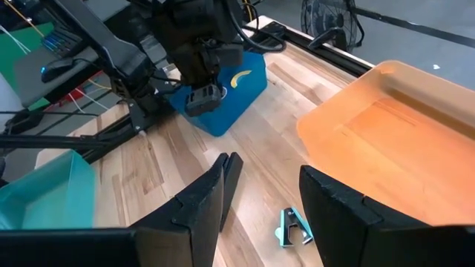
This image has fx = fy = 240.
Input: Vertically, in the tool's frame, how far is it from the tool tip's line to the teal clip near <295, 227> in cm?
Output: 17.0cm down
Input: fingertips—the orange tray near <386, 127> distance in cm?
Output: 33.3cm
Input: In the wrist view, how should the gripper be shifted to sit in line with the black stapler near <231, 182> in cm?
Output: 2.7cm left, 14.9cm down
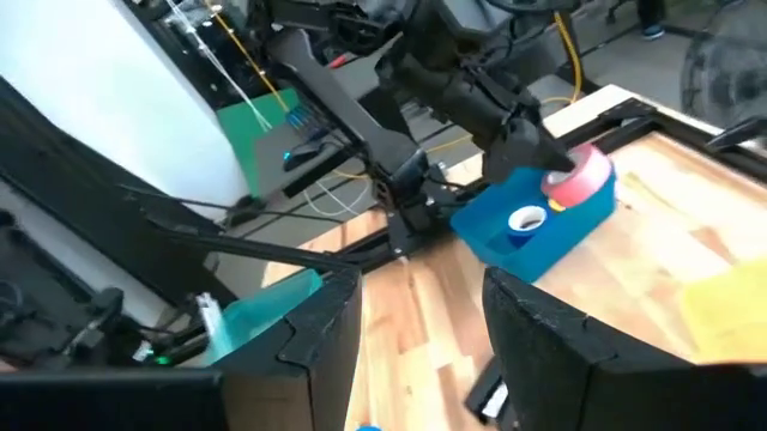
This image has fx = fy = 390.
Input: fingertips—the blue bin near <561, 248> distance in cm?
Output: 40.0cm
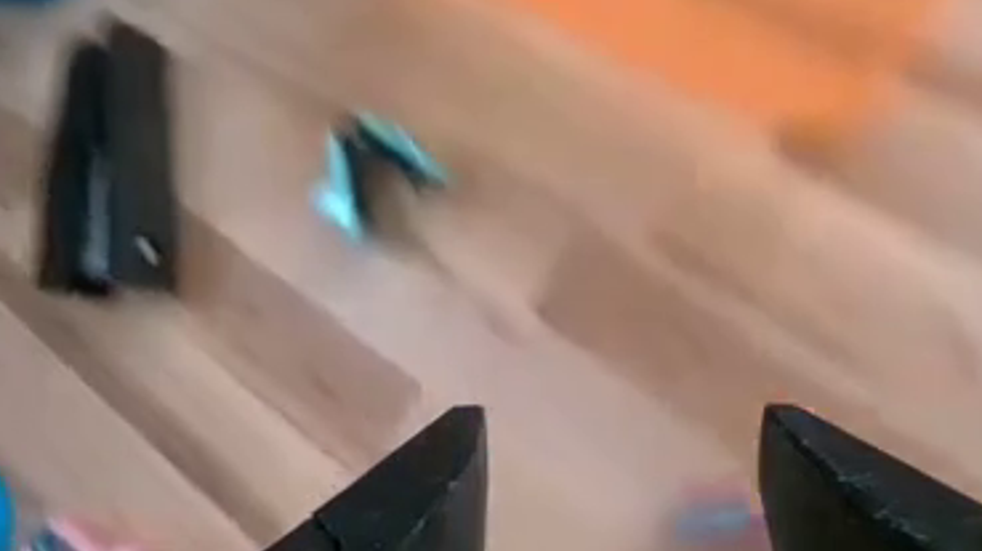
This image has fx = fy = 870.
Input: fingertips—the stapler near <113, 158> distance in cm?
Output: 31.9cm
